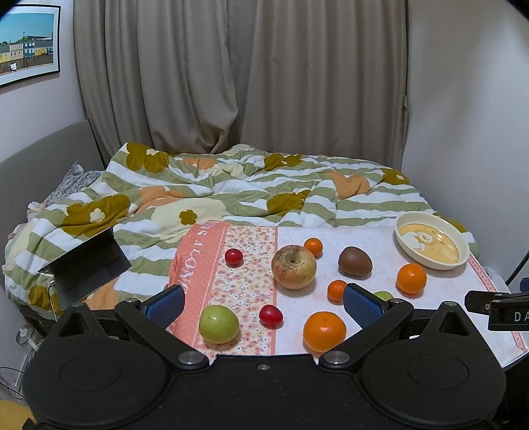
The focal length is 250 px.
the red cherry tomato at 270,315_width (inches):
1.4
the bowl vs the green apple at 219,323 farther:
bowl
